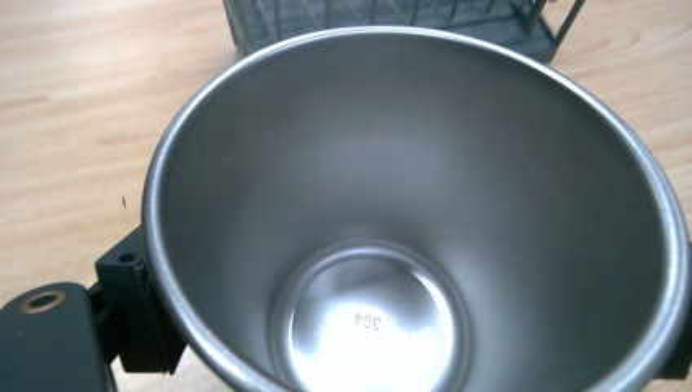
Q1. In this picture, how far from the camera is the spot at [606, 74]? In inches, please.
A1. 10.8 in

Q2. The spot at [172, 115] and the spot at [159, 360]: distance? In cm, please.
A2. 20.1 cm

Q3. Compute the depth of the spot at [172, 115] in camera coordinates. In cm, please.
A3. 23.5 cm

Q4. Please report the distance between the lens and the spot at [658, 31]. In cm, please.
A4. 31.1 cm

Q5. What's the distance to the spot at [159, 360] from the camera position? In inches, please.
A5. 2.8 in

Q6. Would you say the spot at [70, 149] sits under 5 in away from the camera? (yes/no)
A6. no

